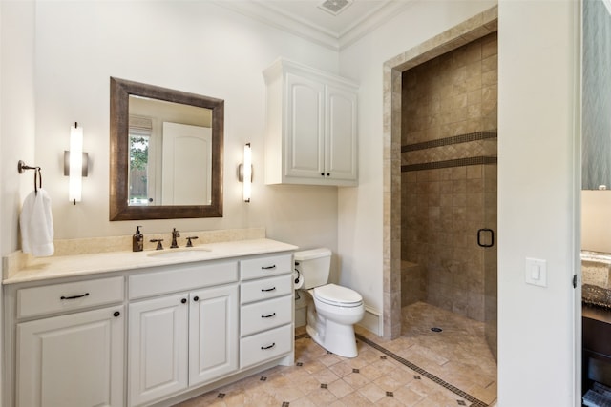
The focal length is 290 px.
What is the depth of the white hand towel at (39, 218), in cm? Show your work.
Endpoints: (38, 188), (44, 256)
Real size ≈ 36.5 cm
Size in pixels = √((44 - 38)² + (256 - 188)²) = 68 px
Depth = focal length × real size / size in pixels = 290 × 36.5 / 68 = 155.7 cm
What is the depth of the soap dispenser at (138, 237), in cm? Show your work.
Endpoints: (138, 225), (137, 251)
Real size ≈ 18.8 cm
Size in pixels = √((138 - 137)² + (251 - 225)²) = 26 px
Depth = focal length × real size / size in pixels = 290 × 18.8 / 26 = 209.7 cm
